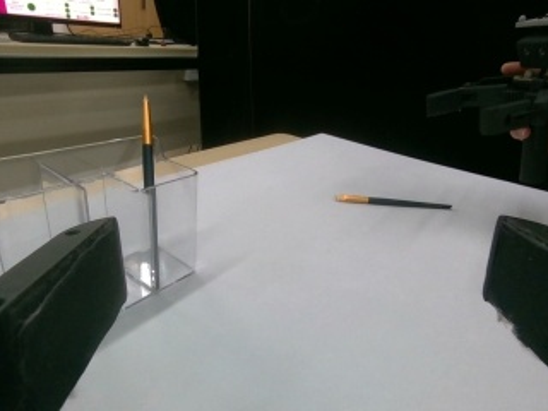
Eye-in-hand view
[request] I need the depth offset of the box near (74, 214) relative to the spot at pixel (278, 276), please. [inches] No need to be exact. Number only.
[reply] -4
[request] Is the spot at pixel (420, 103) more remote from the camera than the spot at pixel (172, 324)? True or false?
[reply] true
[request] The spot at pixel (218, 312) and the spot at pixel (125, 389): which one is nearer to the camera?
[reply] spot at pixel (125, 389)
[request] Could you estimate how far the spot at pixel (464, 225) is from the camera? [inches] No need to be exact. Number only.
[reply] 17
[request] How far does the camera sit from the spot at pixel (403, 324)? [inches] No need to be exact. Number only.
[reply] 11
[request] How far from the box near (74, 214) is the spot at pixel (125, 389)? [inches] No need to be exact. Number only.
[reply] 4
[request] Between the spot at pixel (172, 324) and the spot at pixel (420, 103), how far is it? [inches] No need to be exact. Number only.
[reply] 49
